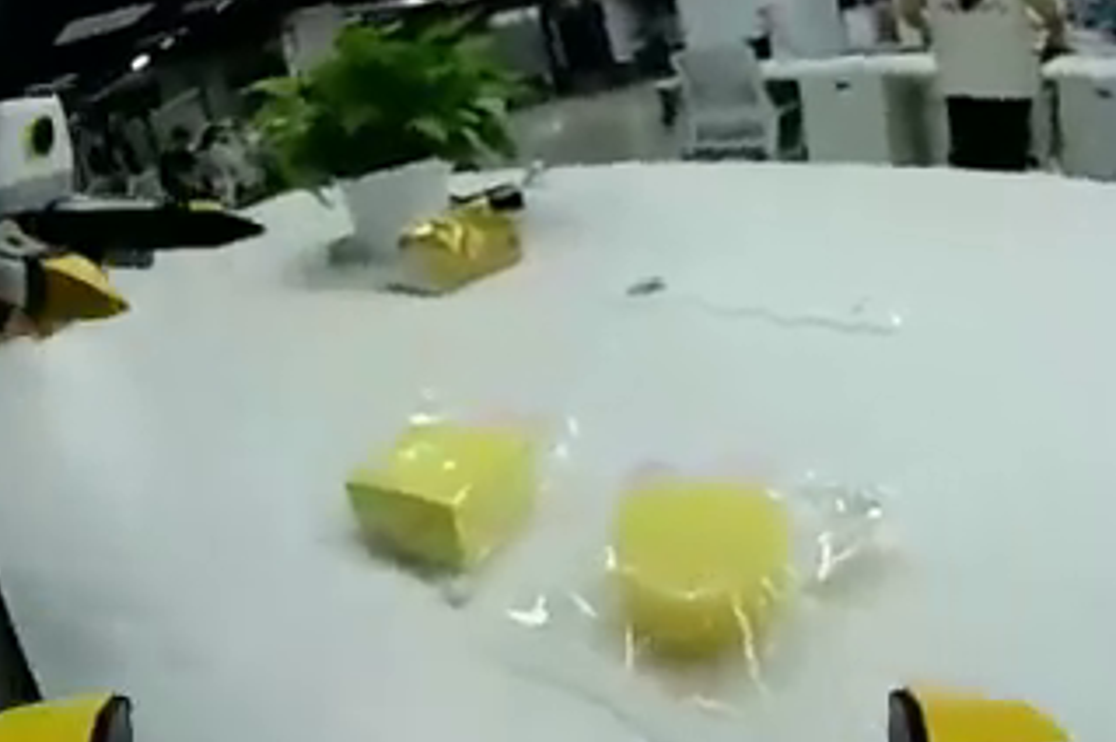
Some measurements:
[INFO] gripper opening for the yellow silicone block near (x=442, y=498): 9.6 centimetres
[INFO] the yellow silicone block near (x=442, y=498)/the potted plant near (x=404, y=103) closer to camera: The yellow silicone block
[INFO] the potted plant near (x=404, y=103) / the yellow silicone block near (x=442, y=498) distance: 67.9 centimetres
